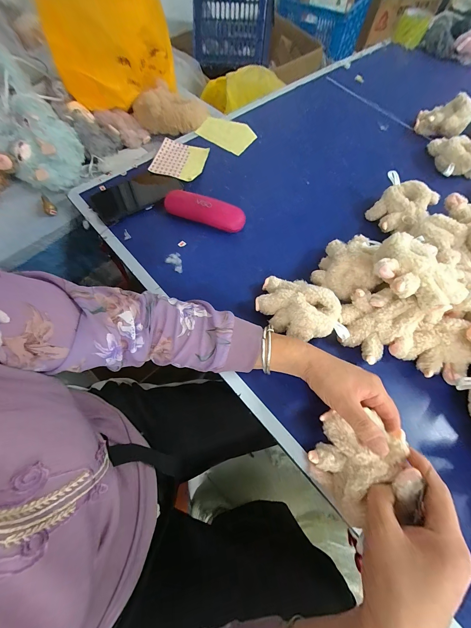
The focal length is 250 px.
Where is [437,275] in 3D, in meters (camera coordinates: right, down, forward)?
(0.263, -0.050, 0.326)

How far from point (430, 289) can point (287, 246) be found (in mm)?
224

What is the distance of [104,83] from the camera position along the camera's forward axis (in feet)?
1.60

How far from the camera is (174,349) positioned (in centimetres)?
31.9

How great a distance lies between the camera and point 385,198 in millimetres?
471

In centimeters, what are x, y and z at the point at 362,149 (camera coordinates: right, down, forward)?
(30.1, -39.1, 59.4)

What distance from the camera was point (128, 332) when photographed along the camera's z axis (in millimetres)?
292

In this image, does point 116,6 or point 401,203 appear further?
point 401,203

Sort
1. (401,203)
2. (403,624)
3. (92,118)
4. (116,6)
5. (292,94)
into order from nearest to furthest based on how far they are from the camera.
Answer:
(403,624), (116,6), (401,203), (92,118), (292,94)

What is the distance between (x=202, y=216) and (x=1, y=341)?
0.35 meters

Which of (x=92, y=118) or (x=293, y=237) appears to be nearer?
(x=293, y=237)

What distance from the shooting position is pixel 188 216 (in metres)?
0.46

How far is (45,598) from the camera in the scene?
186 millimetres

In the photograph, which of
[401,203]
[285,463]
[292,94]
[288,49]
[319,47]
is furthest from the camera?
[288,49]

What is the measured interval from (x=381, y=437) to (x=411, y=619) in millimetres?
122

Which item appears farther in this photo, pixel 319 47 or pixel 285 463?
pixel 319 47

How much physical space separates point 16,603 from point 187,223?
0.47m

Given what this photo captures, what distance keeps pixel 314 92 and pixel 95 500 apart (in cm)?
97.4

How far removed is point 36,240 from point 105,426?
0.37 meters

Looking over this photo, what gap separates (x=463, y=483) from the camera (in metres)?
0.32

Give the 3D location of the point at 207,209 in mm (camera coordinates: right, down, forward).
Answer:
(-51, -189, 451)

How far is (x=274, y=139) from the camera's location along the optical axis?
579 mm

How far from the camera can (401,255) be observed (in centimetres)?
33.0
